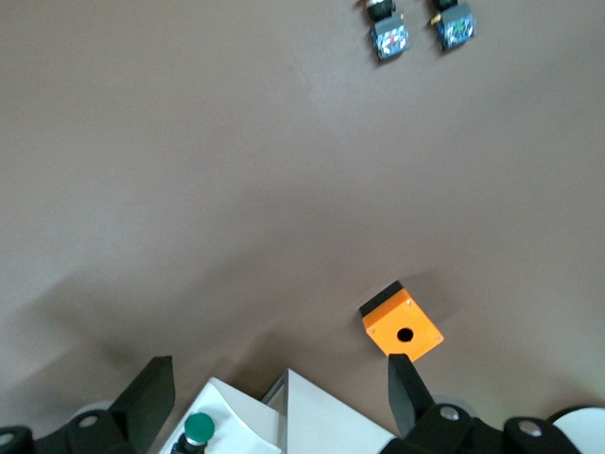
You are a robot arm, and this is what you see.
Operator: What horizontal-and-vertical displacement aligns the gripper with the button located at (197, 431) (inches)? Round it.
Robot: 5 left / 9 down
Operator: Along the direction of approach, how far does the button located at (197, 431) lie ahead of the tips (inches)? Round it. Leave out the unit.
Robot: 11
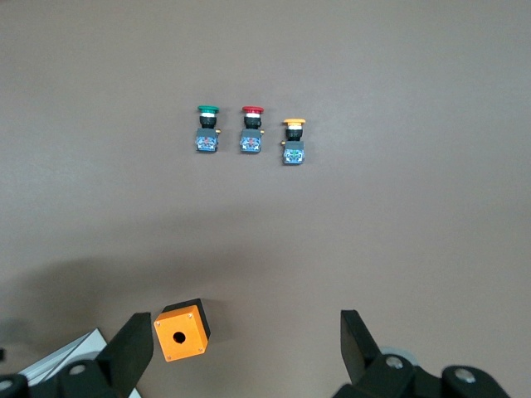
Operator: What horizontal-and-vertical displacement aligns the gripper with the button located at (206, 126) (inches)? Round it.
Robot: 4 left / 6 up
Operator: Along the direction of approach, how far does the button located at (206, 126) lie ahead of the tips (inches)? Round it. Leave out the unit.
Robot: 16
